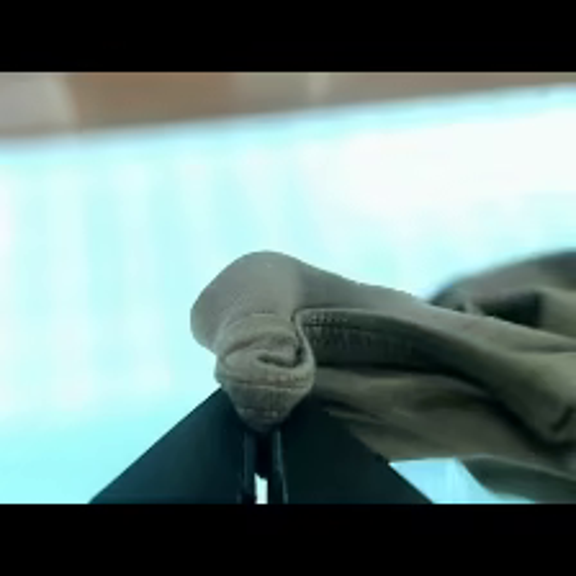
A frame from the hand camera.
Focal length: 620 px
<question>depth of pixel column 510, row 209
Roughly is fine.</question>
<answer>about 72 cm</answer>
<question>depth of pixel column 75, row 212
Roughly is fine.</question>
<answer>about 69 cm</answer>
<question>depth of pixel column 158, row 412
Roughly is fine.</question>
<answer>about 60 cm</answer>
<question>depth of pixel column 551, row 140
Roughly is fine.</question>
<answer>about 76 cm</answer>
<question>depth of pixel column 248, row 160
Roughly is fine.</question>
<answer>about 73 cm</answer>
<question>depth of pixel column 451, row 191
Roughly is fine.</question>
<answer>about 72 cm</answer>
